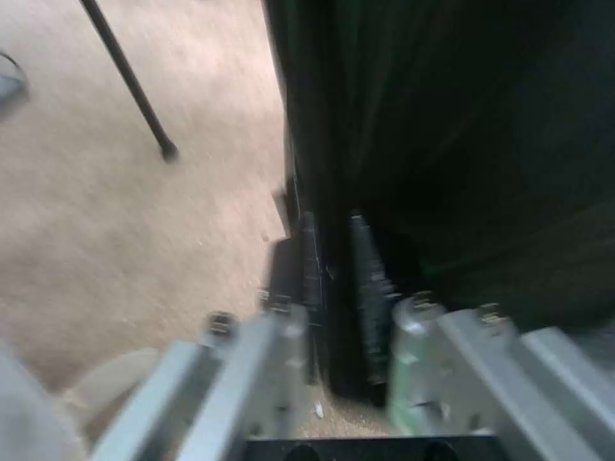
In this image, the depth of the surface at [123, 353] is roughly 38.1cm.
The surface at [108, 361] has a depth from the camera of 37.2cm.
The segment joining the surface at [123, 353] and the surface at [108, 361] has a length of 1.7cm.
